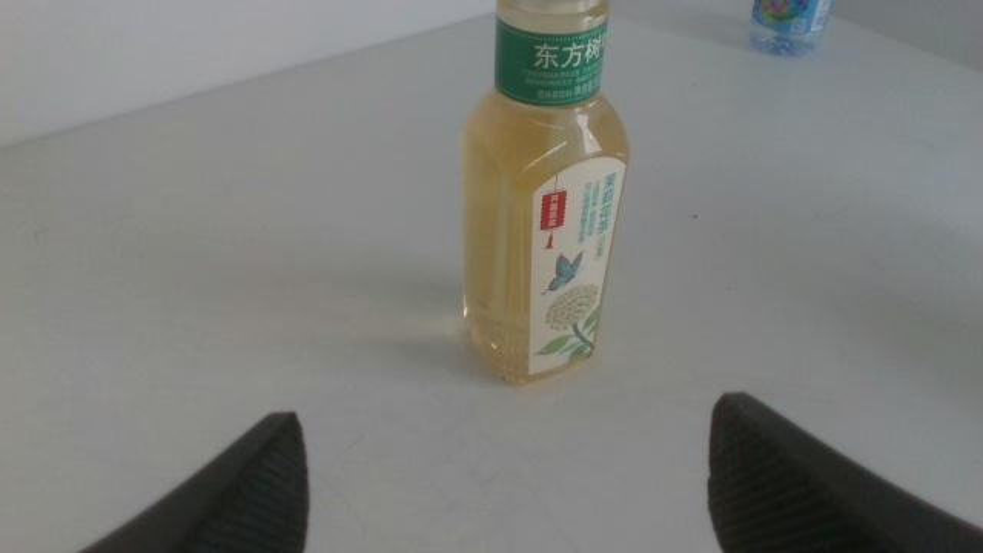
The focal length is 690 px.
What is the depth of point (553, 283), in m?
0.298
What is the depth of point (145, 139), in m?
0.512
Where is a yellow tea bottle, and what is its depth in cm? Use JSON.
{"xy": [544, 143], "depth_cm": 24.9}
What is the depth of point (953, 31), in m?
0.666
